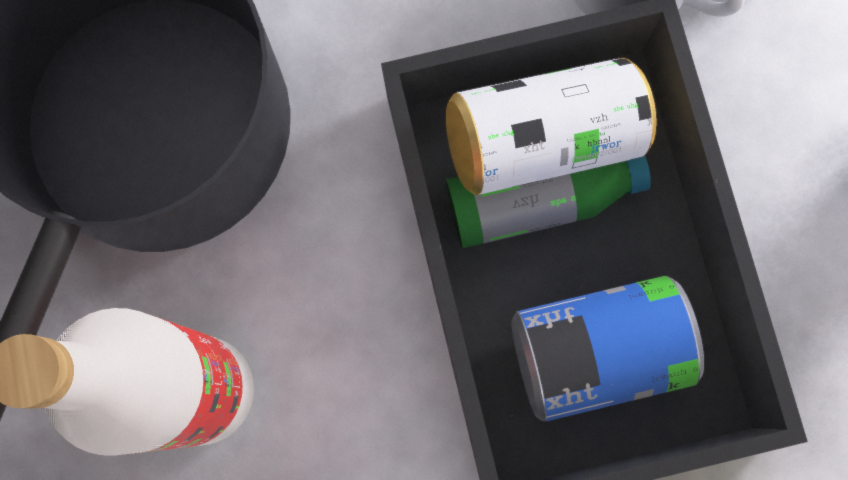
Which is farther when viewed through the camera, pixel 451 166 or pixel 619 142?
pixel 451 166

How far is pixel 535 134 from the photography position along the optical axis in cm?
61.8

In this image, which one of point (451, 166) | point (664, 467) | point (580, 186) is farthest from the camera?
point (451, 166)

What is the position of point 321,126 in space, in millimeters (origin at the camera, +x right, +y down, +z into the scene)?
(-75, -83, 739)

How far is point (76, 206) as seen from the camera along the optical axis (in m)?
0.728

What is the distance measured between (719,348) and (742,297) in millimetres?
68

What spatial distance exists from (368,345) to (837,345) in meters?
0.327

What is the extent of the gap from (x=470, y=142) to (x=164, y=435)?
24.6 centimetres

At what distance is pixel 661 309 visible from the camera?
637 millimetres

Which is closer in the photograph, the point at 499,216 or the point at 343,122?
the point at 499,216

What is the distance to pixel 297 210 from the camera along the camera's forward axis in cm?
72.9

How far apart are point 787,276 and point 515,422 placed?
218 millimetres

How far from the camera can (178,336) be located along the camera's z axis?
0.541 m

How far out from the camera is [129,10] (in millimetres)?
754

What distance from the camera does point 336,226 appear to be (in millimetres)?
726

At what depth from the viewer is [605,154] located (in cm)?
63.9

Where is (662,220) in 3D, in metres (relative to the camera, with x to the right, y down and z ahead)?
(0.170, -0.014, 0.718)

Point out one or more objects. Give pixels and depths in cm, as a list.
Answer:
- can (550, 125): 61.9 cm
